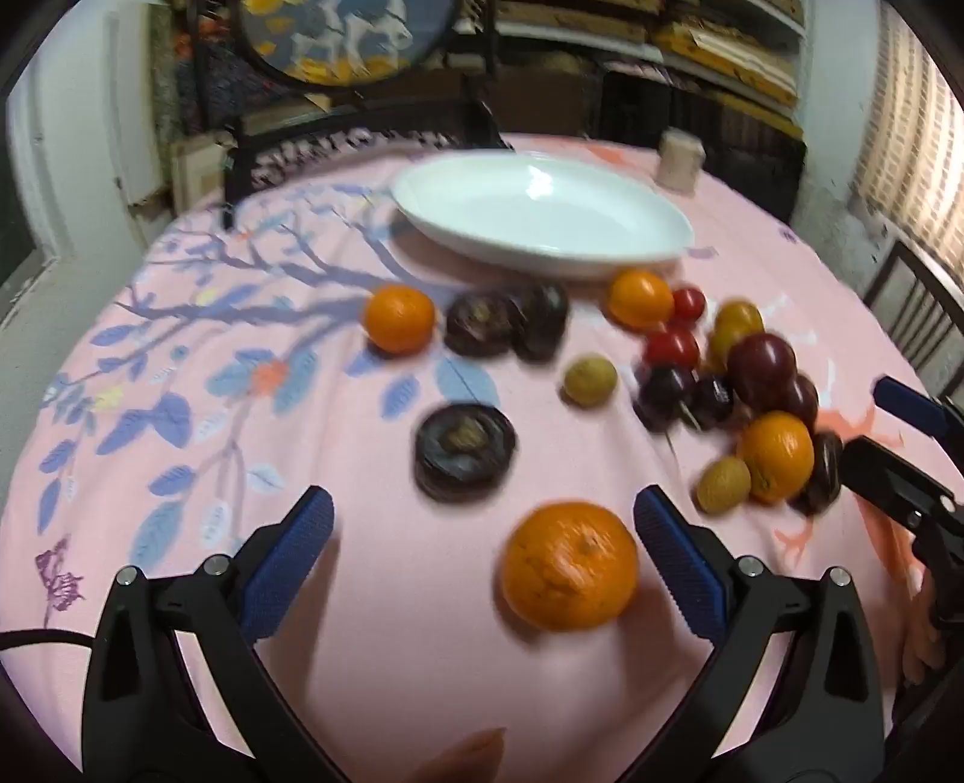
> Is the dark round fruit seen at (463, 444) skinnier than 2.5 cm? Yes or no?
no
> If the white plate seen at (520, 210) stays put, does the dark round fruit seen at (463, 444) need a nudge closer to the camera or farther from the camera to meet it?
farther
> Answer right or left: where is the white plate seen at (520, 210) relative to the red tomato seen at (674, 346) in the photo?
left
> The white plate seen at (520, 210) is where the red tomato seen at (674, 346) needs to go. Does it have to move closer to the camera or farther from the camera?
farther
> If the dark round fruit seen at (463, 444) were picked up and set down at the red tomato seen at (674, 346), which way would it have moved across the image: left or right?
right
